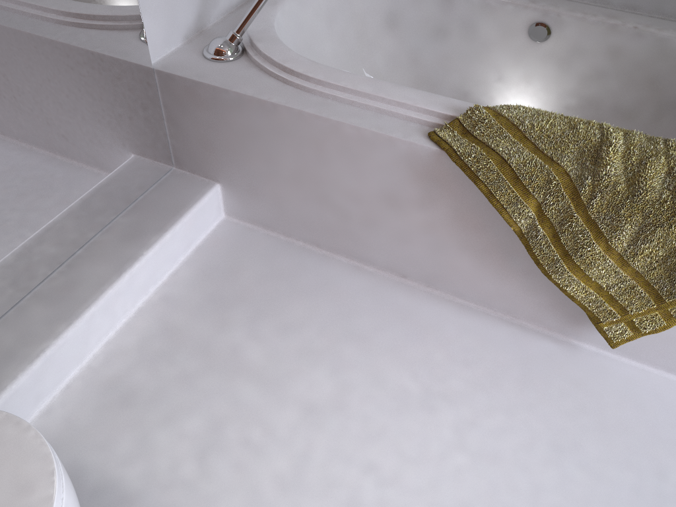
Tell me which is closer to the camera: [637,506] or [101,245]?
[637,506]

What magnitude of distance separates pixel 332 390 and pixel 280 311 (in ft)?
0.90

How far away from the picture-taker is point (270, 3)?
179 centimetres

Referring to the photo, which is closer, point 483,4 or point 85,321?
point 85,321

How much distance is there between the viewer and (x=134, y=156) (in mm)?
1591

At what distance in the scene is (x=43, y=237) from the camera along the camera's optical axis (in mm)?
1388

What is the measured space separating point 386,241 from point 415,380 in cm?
38

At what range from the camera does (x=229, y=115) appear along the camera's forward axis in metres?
1.54

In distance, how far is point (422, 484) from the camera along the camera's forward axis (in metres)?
1.24

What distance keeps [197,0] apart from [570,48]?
117 cm

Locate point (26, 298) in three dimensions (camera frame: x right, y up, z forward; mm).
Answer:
(-743, -108, 1398)

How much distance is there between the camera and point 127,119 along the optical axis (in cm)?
152

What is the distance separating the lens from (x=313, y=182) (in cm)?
156

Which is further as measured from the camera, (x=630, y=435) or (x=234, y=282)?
(x=234, y=282)

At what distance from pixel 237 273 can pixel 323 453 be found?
23.1 inches

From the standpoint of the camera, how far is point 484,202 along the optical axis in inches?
53.7

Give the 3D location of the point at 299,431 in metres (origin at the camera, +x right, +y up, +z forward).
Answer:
(-0.09, -0.40, 1.31)

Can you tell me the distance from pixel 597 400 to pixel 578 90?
41.8 inches

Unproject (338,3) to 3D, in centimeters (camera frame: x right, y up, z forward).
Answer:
(0, 85, 198)

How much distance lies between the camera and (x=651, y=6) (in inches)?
74.1

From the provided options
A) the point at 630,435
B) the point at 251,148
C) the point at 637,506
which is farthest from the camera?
the point at 251,148

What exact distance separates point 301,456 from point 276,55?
1010 millimetres

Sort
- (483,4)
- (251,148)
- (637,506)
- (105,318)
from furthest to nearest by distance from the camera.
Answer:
(483,4) → (251,148) → (105,318) → (637,506)
